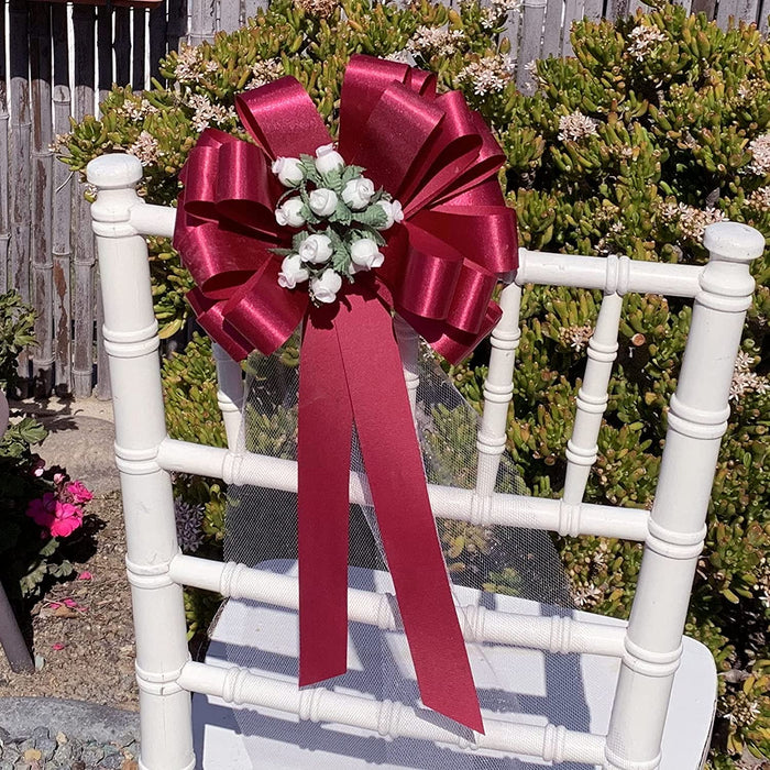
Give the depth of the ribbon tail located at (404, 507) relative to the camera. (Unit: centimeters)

106.2 cm or so.

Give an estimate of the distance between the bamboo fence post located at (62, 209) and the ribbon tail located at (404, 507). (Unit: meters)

About 1.655 m apart.

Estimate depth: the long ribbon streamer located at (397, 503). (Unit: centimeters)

I'd say 106.1 cm.

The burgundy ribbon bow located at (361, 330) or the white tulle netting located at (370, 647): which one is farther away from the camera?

It would be the white tulle netting.

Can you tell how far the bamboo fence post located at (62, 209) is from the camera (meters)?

Depth: 2.589 m.

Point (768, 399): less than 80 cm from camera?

No.

